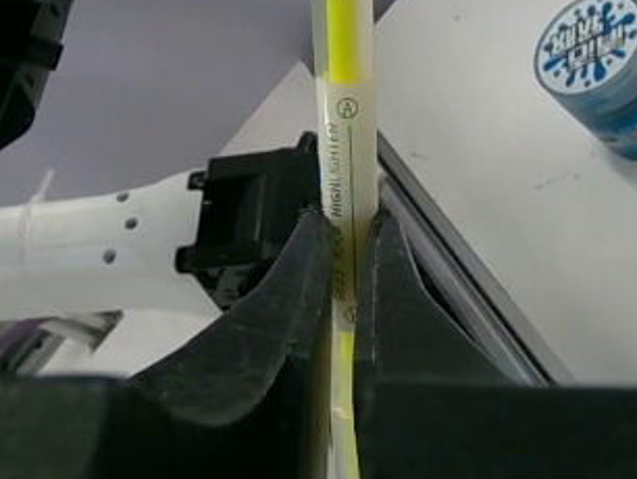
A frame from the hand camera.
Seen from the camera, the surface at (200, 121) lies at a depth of 0.715 meters.
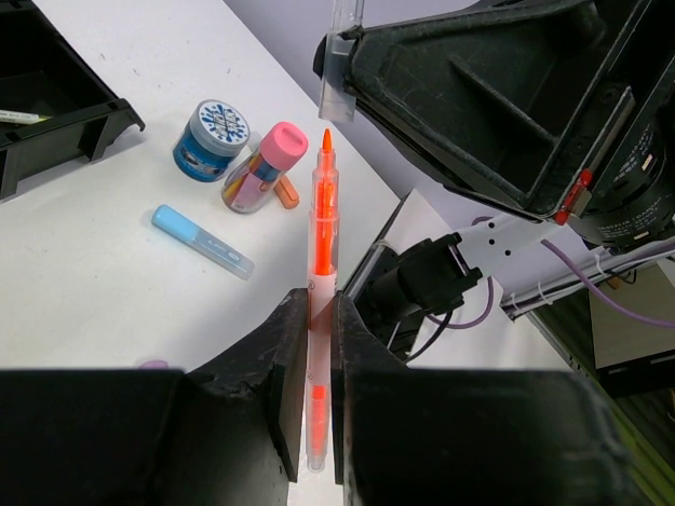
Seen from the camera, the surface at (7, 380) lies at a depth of 0.033 meters.
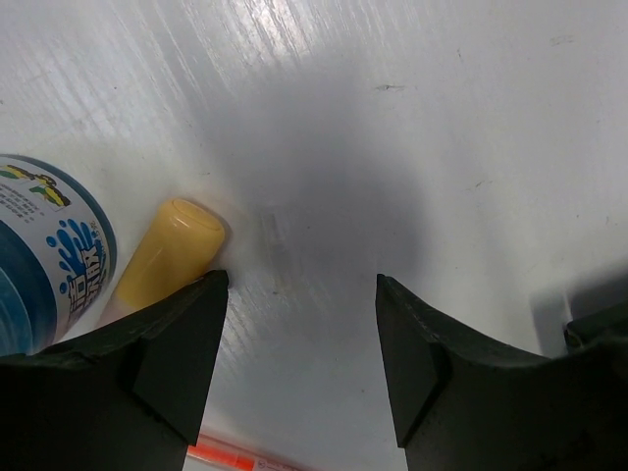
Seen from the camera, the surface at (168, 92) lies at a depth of 0.126 meters.
